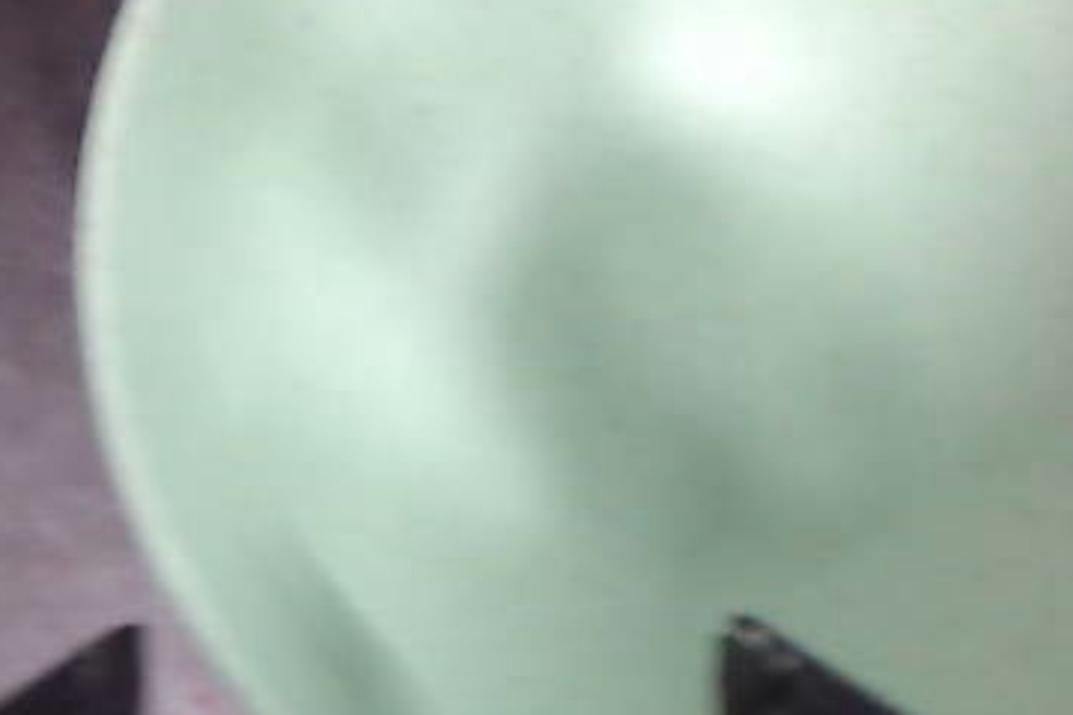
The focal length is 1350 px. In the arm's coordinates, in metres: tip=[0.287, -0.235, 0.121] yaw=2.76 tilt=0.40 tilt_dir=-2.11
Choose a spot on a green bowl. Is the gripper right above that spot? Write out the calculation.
Green bowl: at (740, 272)
Where the gripper would land: (411, 610)
Error right in the picture ≈ 0.056 m
Error up in the picture ≈ 0.049 m
Picture right, in the arm's axes = (cos(yaw), sin(yaw)) = (cos(2.76), sin(2.76)) = (-0.928, 0.372)
Picture up, in the arm's axes = (-sin(yaw), cos(yaw)) = (-0.372, -0.928)
Move = error right × picture right + error up × picture up = 0.056 × (-0.928, 0.372) + 0.049 × (-0.372, -0.928) = (-0.070, -0.025) m
New position = tip + move = (0.287, -0.235) + (-0.070, -0.025) = (0.217, -0.260) m
Length of the move = √((-0.070)² + (-0.025)²) = 0.074 m
Lined up (within 0.02 m)? 0.074 ≥ 0.02, so no
